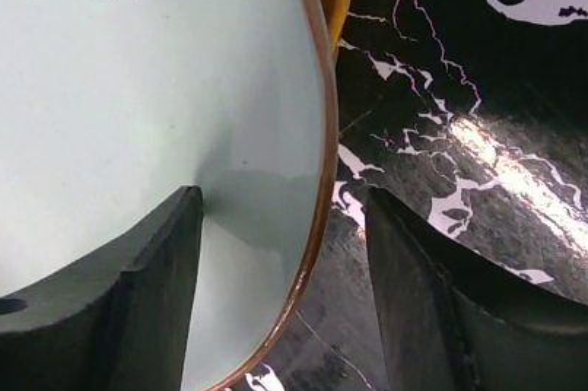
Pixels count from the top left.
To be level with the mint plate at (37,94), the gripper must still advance 42 millimeters.
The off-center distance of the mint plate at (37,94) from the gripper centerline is 77 millimeters left.
